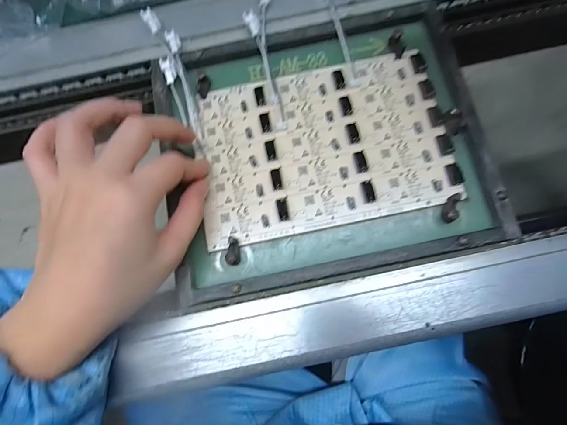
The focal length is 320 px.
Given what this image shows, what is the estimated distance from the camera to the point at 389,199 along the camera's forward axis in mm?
237

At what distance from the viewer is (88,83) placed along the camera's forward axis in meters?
0.28

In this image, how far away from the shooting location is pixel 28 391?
0.529ft

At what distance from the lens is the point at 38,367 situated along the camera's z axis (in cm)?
16.6

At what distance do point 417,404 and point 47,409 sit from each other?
369 millimetres

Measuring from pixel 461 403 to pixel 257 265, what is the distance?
0.32m

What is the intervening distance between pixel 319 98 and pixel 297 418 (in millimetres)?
313

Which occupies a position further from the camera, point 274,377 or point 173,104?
point 274,377

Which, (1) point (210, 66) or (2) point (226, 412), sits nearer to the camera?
(1) point (210, 66)

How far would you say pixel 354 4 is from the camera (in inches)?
10.58

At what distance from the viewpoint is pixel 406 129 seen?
24.9 centimetres

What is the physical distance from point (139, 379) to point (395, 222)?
0.21 metres

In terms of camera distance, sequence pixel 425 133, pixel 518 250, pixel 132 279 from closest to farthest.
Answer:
1. pixel 132 279
2. pixel 518 250
3. pixel 425 133

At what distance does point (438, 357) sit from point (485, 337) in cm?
22.7

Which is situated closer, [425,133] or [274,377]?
[425,133]

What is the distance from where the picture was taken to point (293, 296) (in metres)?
0.22

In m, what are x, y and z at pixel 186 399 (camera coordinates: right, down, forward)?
(-0.128, 0.247, 0.424)

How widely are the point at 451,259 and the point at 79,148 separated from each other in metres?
0.25

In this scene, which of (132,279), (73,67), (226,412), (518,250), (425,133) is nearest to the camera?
(132,279)

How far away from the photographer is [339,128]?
0.25m

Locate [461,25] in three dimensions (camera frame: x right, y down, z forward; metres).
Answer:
(0.168, -0.176, 0.299)

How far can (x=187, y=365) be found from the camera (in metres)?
0.21

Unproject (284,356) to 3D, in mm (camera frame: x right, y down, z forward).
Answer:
(1, 95, 210)
